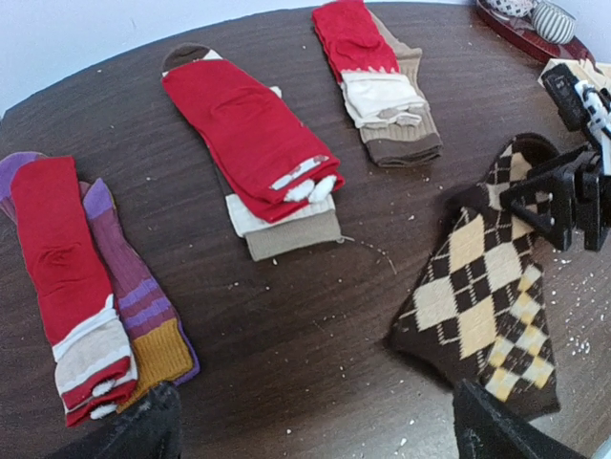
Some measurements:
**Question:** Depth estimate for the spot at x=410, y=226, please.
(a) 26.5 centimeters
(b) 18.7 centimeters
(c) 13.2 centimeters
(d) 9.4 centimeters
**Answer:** (a)

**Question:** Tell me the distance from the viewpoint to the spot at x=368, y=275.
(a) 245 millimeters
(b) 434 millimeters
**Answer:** (a)

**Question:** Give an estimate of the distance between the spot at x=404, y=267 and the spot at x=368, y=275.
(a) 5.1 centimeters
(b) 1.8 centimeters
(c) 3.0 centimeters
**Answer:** (c)

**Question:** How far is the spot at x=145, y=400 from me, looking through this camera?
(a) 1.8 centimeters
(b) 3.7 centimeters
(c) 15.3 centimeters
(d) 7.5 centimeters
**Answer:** (d)

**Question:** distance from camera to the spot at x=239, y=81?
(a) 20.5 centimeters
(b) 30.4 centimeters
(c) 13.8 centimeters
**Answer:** (b)

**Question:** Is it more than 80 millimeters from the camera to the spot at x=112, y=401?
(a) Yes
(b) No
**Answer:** (a)

